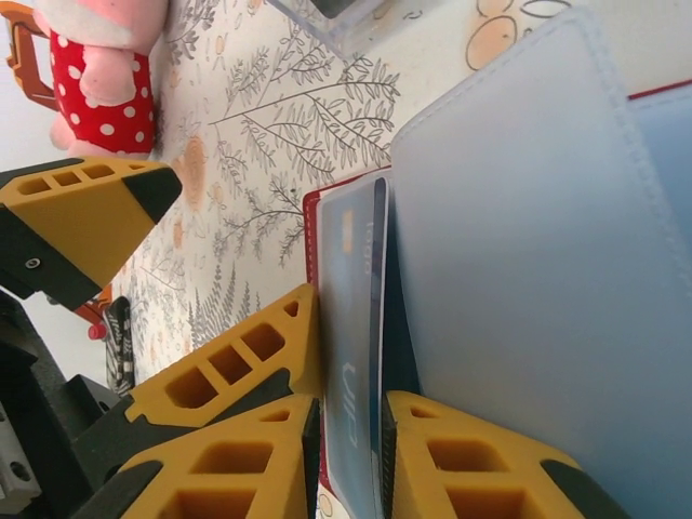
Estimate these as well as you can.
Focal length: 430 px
depth to the point at (257, 23) - 184 millimetres
the point at (356, 223) distance to camera - 106 millimetres
estimated depth of the point at (456, 65) - 100 millimetres
camera depth of the point at (526, 330) - 70 millimetres
